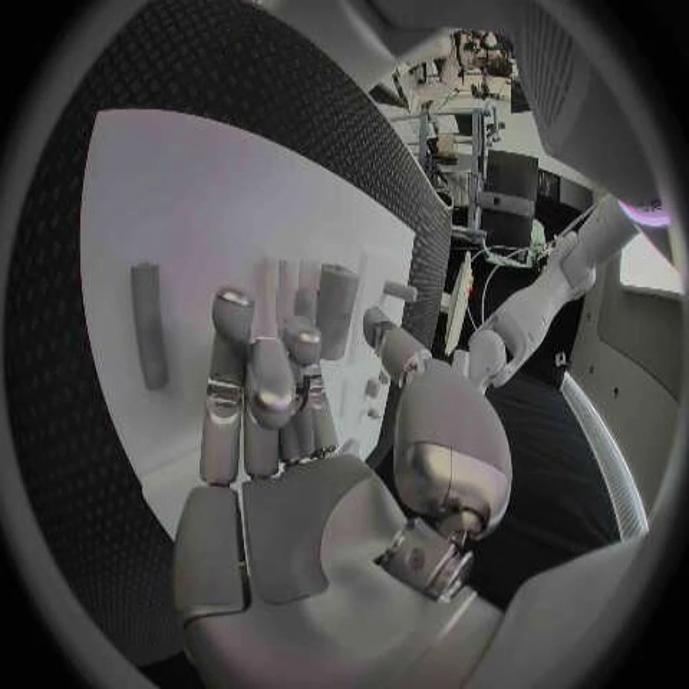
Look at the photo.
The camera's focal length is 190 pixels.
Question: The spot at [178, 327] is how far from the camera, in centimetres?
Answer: It's roughly 9.0 centimetres from the lens.

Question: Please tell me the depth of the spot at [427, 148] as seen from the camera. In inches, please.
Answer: It's roughly 32.9 inches from the lens.

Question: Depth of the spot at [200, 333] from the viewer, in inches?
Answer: About 4.0 inches.

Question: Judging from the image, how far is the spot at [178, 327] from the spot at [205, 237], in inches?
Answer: That's roughly 1.8 inches.

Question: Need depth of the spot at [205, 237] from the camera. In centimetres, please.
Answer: 8.9 centimetres or so.

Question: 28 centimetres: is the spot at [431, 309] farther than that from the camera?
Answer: Yes.

